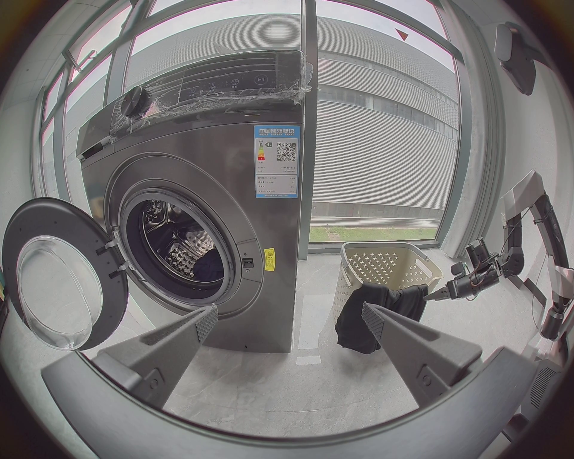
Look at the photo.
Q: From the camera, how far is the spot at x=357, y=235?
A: 1.198 metres.
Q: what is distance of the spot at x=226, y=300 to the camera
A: 0.362 metres.
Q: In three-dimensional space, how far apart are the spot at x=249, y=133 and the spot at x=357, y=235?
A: 1.195 metres.
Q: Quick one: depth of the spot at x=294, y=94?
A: 0.169 metres.
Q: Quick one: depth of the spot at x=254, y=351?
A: 0.495 metres.
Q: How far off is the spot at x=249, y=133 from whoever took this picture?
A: 0.198 metres.
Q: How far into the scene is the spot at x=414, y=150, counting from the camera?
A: 0.898 metres.
